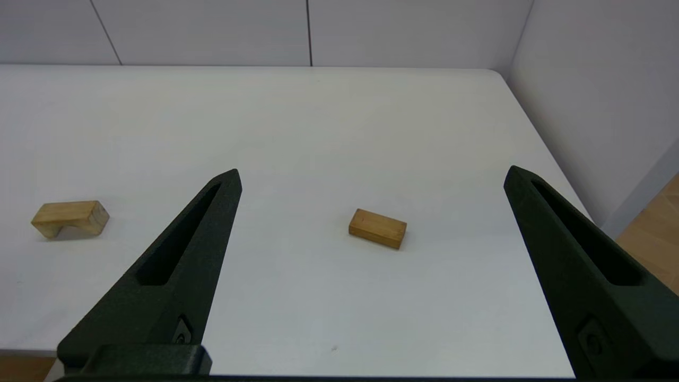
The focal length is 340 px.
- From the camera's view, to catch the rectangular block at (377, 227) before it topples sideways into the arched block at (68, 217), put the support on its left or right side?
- Left.
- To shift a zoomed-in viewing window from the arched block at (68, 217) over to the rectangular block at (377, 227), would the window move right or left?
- Right.
